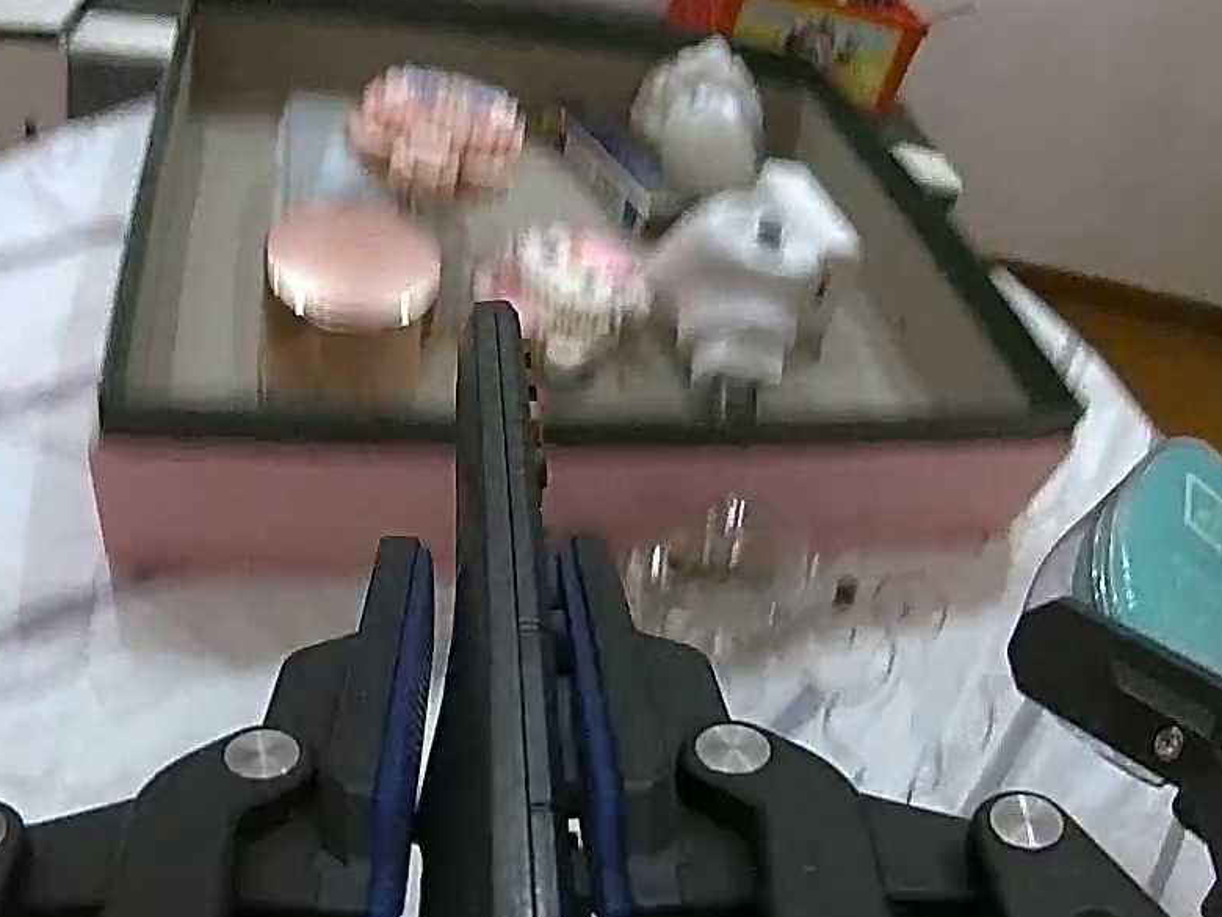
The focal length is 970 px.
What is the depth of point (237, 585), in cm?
22.5
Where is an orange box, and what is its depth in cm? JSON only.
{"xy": [859, 38], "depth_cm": 123.2}
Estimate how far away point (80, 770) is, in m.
0.178
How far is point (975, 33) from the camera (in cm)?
146.3
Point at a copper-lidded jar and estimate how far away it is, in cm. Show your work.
Position in the image: (353, 279)
Endpoints: (265, 302), (434, 307)
Span in pixels = sqrt((434 - 265)^2 + (307 - 302)^2) = 169 px
Real span ≈ 4.2 cm
Distance = focal length * real span / span in pixels = 970 * 4.2 / 169 = 24.1 cm
